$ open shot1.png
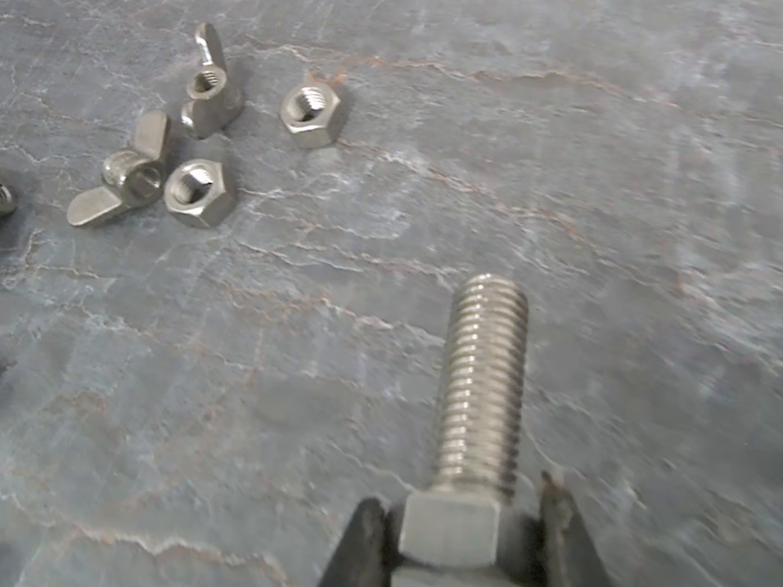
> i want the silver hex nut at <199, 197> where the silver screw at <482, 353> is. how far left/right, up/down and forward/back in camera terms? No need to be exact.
11 cm to the right, 3 cm down and 13 cm back
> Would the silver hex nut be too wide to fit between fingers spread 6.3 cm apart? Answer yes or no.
no
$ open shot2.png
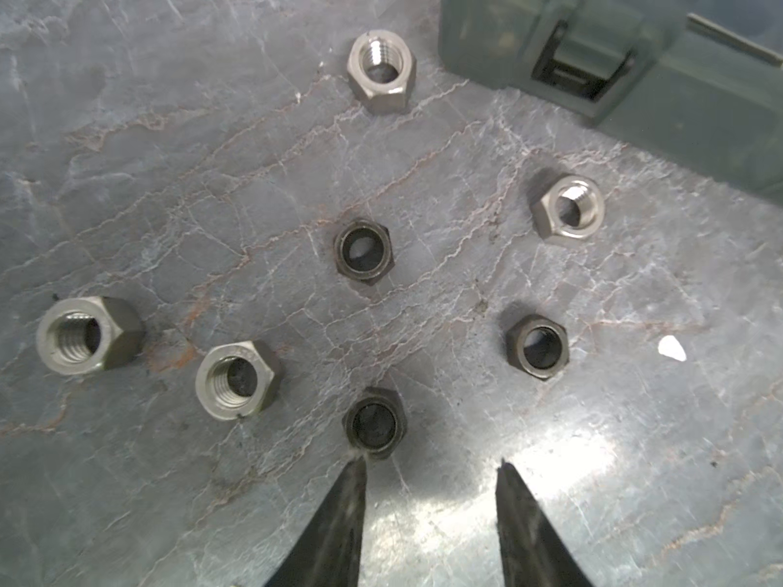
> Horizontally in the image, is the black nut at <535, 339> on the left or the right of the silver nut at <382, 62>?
right
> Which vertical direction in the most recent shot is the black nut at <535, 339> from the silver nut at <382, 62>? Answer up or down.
down
